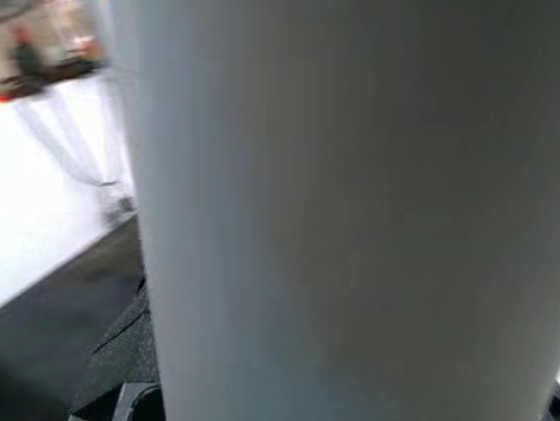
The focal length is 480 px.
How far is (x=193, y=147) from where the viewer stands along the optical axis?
0.048m

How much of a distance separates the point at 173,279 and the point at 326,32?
3.3 centimetres

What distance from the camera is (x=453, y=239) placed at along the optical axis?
4.8 cm

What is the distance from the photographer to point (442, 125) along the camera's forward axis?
0.144 ft

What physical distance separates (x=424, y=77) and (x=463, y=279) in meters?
0.021

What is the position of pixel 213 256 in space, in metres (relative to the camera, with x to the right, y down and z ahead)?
(-0.007, 0.005, 0.052)

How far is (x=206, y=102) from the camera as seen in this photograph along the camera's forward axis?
0.046 m

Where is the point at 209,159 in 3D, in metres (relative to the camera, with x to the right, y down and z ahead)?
(-0.007, -0.005, 0.048)

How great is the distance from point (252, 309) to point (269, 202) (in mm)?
12

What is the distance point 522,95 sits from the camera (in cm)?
4.4

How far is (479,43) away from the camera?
4.1 cm

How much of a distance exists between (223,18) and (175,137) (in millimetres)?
13

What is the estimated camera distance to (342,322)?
0.169 feet

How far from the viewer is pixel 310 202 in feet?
0.155

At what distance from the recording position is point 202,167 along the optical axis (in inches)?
1.92

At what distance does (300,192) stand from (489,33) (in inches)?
0.86

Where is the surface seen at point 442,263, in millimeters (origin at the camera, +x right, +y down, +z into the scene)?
(16, 5, 49)

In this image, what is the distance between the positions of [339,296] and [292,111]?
2.0 cm
